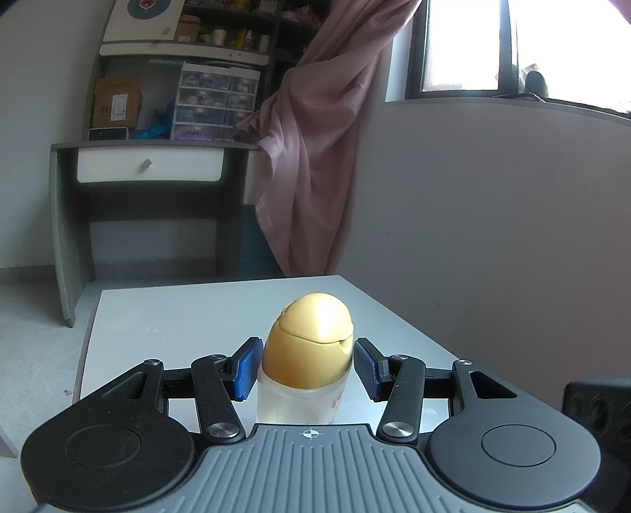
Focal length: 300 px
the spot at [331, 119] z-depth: 111 cm
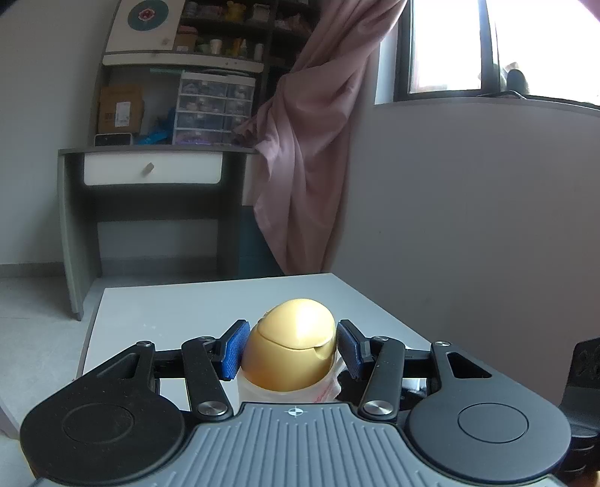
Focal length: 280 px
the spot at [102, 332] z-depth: 30 cm
